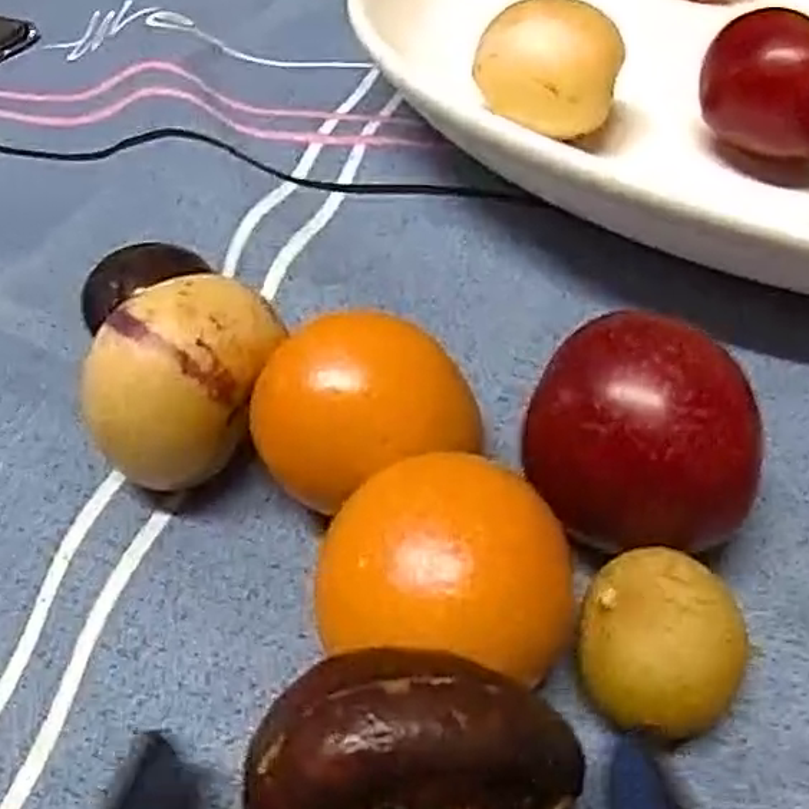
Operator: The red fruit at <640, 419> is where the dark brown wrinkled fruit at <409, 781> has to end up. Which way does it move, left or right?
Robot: right
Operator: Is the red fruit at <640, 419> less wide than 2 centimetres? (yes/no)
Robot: no
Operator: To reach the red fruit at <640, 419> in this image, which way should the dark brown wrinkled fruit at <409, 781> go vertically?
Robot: up
